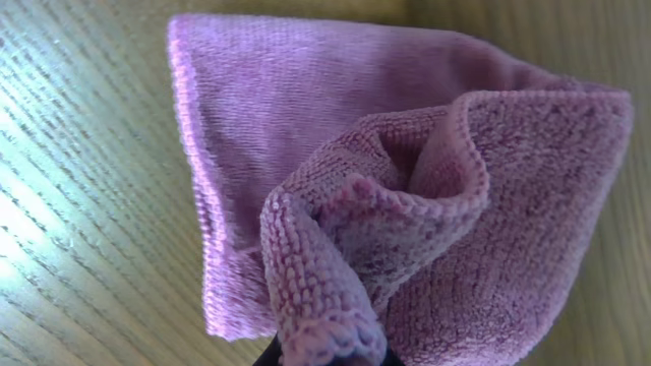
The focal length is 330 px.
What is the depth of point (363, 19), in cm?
12.0
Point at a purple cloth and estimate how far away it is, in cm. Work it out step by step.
Pixel: (405, 161)
Endpoints: (194, 189), (603, 200)
Size in the image = √((603 − 194)² + (200 − 189)²) = 409 px
Real size ≈ 13.7 cm
Depth = focal length × real size / size in the image = 330 × 13.7 / 409 = 11.1 cm
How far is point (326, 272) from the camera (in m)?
0.071
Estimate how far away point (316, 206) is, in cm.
8.4
